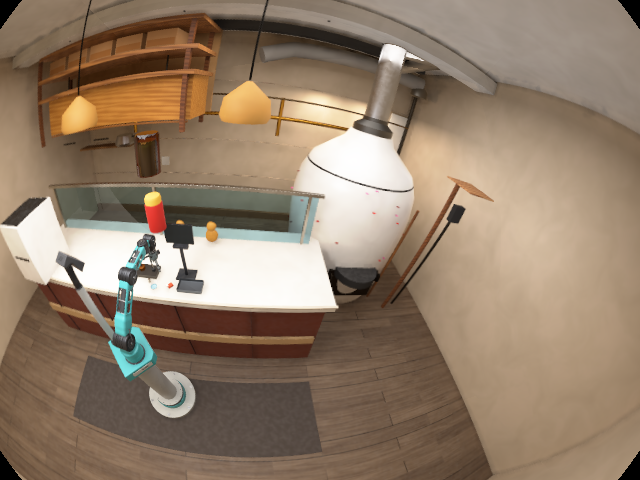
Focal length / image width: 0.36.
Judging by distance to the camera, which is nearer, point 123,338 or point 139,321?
point 123,338

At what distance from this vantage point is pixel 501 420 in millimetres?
1340

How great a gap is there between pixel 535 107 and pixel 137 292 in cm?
388.7

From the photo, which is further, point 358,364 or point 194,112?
point 358,364

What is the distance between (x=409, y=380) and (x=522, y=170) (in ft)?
8.410

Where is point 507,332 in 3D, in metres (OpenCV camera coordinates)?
(1.889, 0.932, 1.651)

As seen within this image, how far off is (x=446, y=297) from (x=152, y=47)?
4333 mm

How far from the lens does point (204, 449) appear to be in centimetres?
119.3

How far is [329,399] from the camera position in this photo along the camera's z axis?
1.885 metres

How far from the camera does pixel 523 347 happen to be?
4.662 ft

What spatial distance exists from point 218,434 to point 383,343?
2.083 meters

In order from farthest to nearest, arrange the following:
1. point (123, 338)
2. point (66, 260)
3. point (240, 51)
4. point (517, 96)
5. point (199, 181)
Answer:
point (199, 181), point (240, 51), point (517, 96), point (123, 338), point (66, 260)

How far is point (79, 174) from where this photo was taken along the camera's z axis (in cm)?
244.4

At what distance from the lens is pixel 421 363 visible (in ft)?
7.765

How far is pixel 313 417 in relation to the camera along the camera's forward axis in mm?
1698

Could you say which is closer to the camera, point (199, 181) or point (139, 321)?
point (139, 321)

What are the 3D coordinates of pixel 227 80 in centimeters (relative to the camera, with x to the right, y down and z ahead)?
(-139.2, -239.9, 270.0)

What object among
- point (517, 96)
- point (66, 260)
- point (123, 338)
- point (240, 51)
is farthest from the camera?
point (240, 51)

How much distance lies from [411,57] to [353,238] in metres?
2.027

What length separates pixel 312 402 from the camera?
5.988ft

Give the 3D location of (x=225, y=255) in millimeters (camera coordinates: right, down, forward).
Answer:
(-814, 133, 1872)

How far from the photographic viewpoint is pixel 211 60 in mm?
2022

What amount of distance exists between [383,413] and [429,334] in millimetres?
1364
